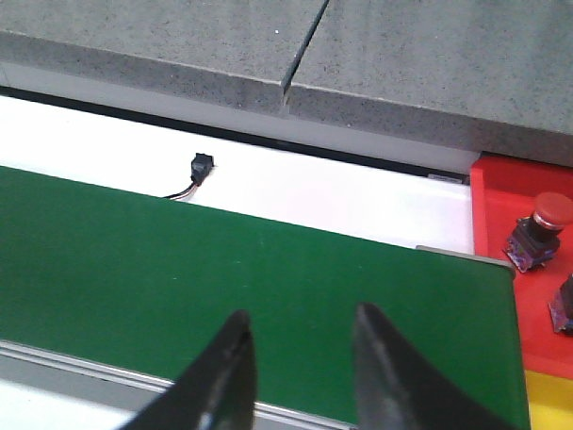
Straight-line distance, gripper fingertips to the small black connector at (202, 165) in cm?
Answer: Approx. 43.0 cm.
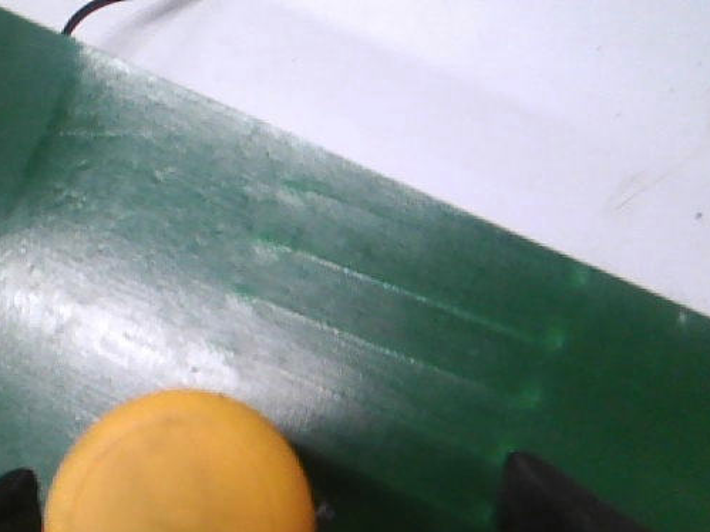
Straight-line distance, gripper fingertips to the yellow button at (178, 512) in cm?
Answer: Approx. 2.6 cm.
